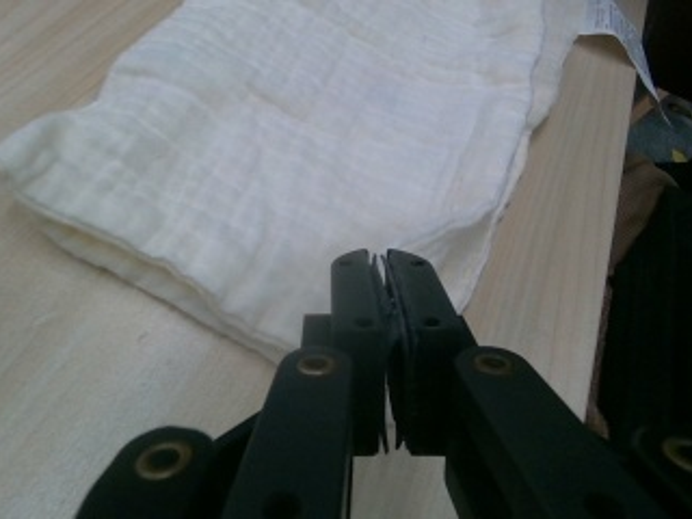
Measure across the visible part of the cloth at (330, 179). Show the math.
True size ≈ 16.9 cm
Edge pixels: (3, 179), (515, 179)
Size in the image = 515 - 3 = 512 px
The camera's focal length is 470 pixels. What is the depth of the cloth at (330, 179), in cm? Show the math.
Depth = focal length * true size / size in the image = 470 * 16.9 / 512 = 15.5 cm
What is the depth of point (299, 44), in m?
0.19
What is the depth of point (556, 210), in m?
0.18
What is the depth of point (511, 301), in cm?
16.0
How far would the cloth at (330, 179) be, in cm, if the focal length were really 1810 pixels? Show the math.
Depth = focal length * true size / size in the image = 1810 * 16.9 / 512 = 59.7 cm
